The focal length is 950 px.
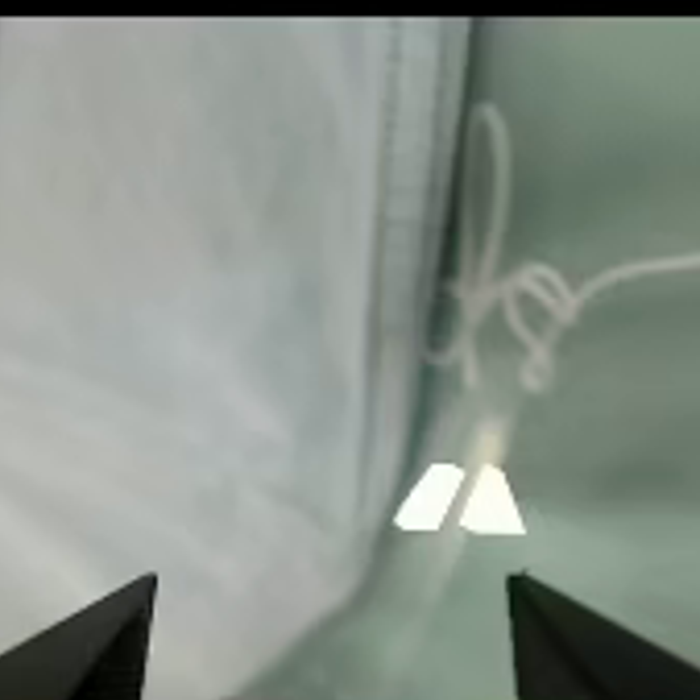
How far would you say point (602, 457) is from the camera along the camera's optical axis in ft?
0.568

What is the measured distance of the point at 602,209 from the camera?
148 mm

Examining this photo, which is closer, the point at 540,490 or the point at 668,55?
the point at 668,55

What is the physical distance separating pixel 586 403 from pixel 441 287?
3.3 centimetres

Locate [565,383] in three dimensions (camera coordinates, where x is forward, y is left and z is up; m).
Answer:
(0.170, -0.038, -0.006)

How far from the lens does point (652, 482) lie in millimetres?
170

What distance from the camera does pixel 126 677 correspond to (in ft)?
0.553

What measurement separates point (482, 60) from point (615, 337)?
50 mm

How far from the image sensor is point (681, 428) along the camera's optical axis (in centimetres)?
16.2

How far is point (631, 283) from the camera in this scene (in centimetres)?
15.4

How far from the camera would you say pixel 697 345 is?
154 millimetres

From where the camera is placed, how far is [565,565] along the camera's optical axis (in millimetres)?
190

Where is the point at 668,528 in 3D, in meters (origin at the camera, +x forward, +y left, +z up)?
(0.173, -0.058, -0.032)

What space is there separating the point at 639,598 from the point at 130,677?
0.324 feet

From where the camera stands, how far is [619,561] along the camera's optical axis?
182mm

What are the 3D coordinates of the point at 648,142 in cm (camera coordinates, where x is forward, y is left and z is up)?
(13.9, -4.3, 2.9)

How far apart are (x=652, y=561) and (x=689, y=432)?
0.100ft
